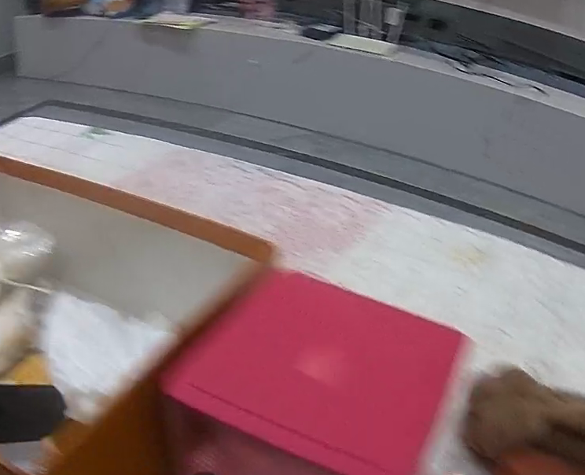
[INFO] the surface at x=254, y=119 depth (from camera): 2.08 m
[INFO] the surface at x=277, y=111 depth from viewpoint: 2.03 m
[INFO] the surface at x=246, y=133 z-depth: 1.97 m
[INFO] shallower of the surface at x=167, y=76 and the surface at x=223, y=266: the surface at x=223, y=266
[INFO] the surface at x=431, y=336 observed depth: 0.30 m
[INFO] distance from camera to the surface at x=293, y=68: 1.93 m
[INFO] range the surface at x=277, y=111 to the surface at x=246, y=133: 0.15 m
